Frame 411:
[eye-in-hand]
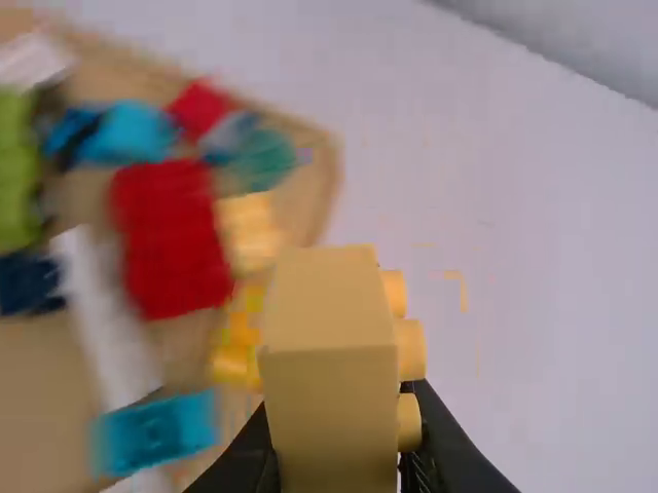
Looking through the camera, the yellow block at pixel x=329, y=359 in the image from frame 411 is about 60 mm away.
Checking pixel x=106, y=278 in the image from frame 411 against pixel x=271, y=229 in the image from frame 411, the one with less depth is pixel x=106, y=278 in the image from frame 411.
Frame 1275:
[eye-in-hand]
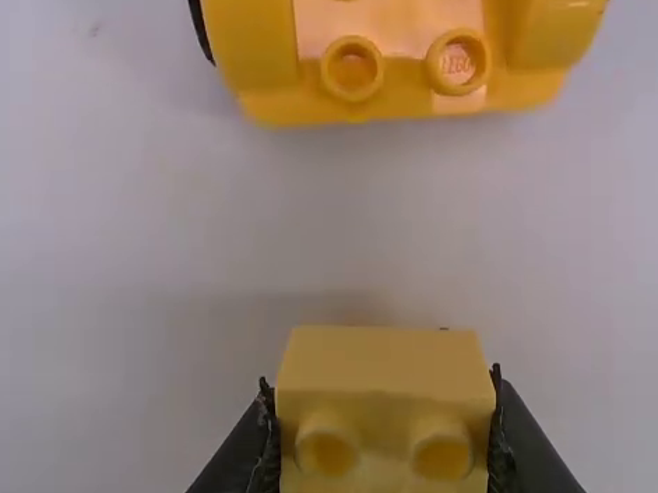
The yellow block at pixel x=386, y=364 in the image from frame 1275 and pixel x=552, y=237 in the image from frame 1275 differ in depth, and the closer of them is the yellow block at pixel x=386, y=364 in the image from frame 1275.
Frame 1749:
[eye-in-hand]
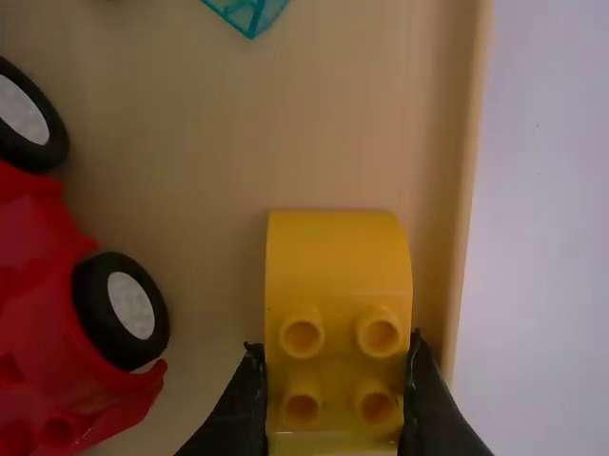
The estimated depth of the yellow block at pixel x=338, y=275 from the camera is 77 mm.
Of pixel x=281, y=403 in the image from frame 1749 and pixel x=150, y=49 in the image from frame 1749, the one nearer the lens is pixel x=281, y=403 in the image from frame 1749.
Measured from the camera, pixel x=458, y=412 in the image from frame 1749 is 62 mm away.
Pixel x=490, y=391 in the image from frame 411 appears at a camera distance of 293 mm.
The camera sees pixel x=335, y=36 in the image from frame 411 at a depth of 335 mm.
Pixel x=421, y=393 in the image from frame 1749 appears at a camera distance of 67 mm.
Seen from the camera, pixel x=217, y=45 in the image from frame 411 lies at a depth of 309 mm.
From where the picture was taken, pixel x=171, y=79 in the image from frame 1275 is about 101 mm away.
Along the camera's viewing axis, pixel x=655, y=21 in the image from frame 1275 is 98 mm out.
